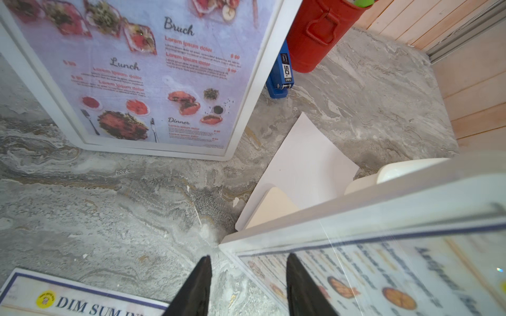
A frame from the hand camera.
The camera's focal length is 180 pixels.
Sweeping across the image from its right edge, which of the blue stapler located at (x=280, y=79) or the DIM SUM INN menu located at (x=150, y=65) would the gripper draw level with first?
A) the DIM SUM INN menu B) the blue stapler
B
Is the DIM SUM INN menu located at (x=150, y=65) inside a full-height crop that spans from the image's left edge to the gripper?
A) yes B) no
A
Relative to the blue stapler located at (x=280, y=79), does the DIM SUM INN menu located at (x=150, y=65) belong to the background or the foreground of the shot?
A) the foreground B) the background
A
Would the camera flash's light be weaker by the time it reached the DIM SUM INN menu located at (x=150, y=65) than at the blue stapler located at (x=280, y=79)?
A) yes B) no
B
